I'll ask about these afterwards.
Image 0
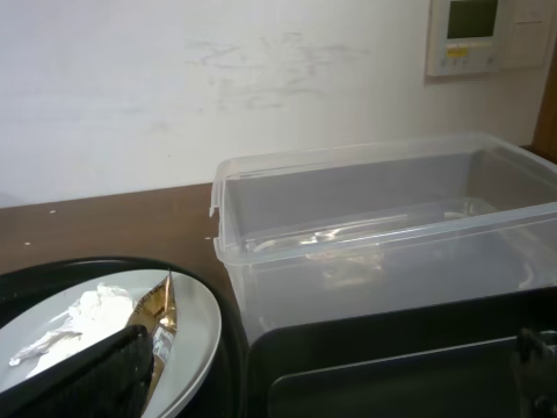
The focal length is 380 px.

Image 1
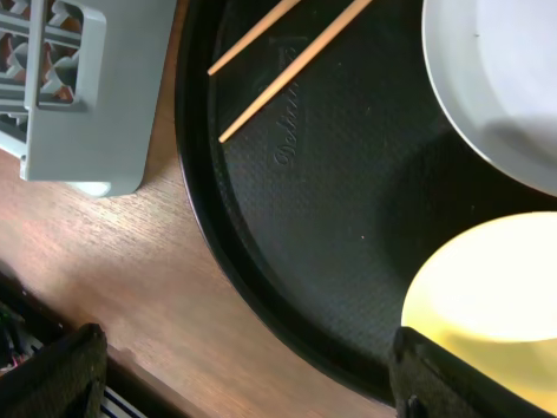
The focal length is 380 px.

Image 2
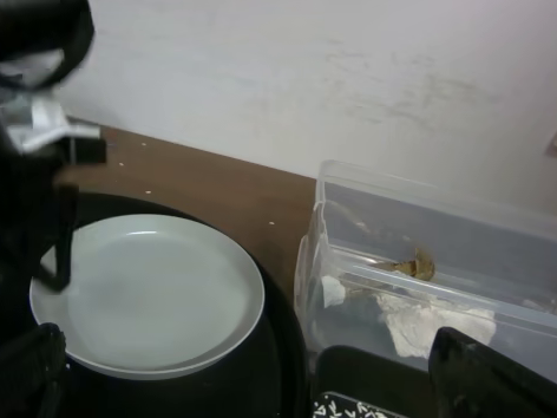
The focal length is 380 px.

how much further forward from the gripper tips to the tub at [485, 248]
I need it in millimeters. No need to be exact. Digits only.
305

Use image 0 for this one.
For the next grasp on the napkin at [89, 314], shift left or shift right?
left

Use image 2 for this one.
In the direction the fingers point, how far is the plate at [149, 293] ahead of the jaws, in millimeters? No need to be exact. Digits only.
198

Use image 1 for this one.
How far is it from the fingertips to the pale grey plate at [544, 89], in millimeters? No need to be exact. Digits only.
203

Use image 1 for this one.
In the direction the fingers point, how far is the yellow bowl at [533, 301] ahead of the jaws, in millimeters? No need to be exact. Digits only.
93

